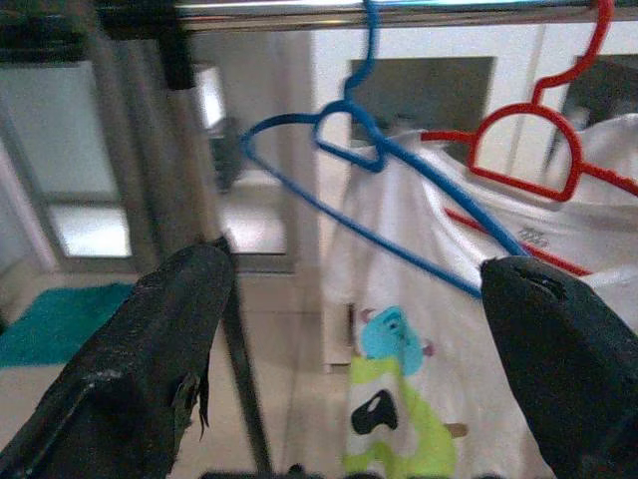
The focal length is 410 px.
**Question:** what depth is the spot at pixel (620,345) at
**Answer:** ~6.5 cm

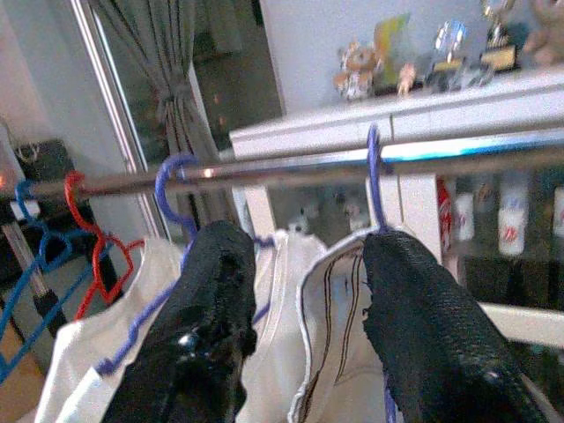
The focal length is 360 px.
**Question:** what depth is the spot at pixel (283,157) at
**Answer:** ~21.1 cm

